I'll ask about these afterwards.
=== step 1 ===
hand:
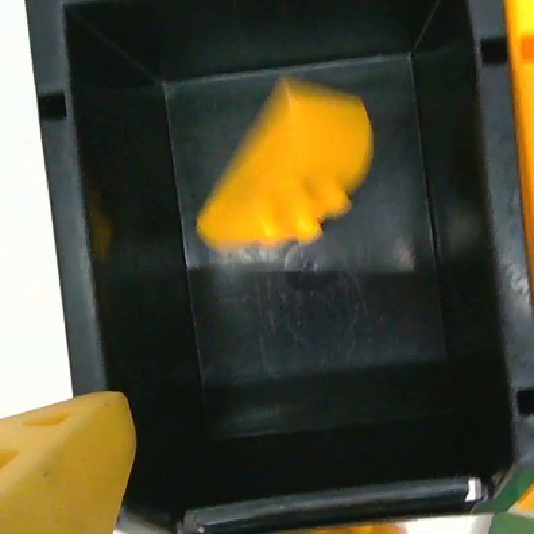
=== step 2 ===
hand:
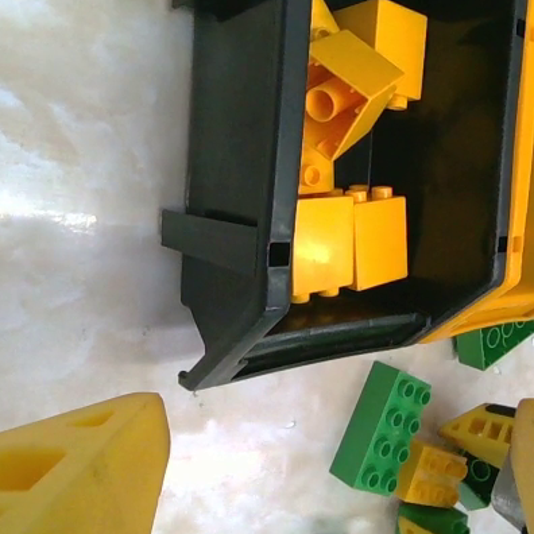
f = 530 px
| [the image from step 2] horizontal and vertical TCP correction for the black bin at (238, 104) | left 34mm; up 32mm |
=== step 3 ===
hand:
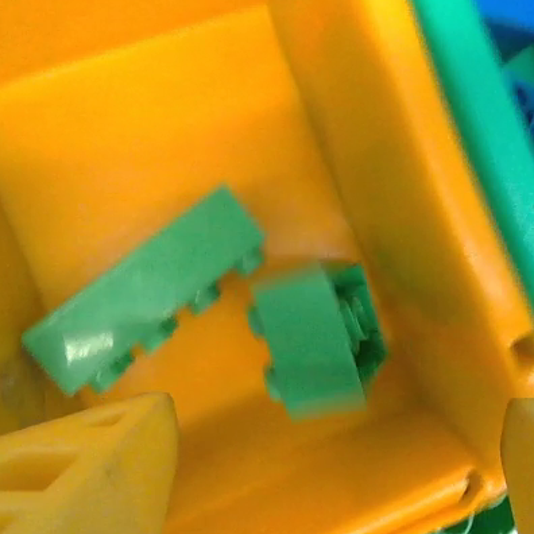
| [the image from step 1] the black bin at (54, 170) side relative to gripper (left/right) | left |
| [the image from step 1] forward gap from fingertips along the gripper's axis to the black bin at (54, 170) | 57mm |
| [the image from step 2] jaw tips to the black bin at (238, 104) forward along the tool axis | 105mm |
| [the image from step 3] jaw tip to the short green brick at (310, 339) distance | 43mm |
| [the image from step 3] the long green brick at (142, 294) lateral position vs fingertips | left 51mm |
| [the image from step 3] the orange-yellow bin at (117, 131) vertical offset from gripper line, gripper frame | up 27mm |
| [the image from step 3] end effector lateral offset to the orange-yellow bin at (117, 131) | left 69mm |
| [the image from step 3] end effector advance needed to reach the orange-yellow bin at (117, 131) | 91mm |
